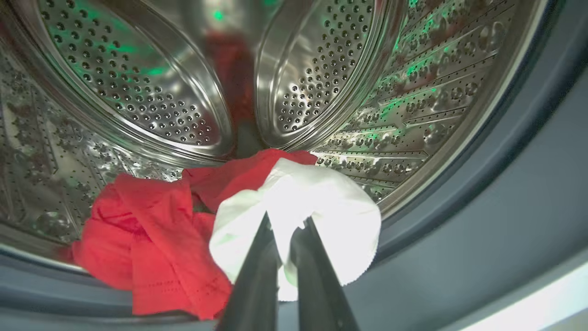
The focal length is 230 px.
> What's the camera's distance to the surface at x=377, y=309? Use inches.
6.0 inches
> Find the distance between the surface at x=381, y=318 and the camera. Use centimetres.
14.8 centimetres
